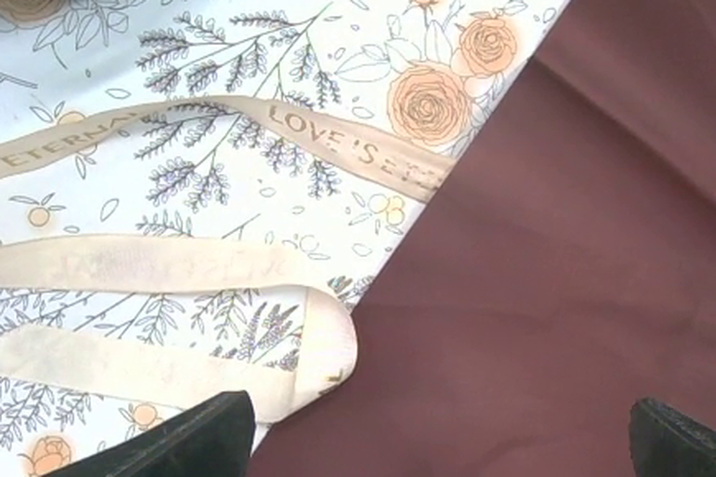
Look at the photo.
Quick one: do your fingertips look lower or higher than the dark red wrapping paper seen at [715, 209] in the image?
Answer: Lower.
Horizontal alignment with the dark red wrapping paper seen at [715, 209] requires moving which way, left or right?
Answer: Right.
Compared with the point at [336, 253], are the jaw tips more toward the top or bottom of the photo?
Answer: Bottom.
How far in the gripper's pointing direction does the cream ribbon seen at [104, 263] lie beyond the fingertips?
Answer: 121 millimeters.
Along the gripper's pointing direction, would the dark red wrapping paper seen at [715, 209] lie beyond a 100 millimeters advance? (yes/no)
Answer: Yes.
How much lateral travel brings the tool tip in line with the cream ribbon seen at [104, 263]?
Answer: Left 149 millimeters.
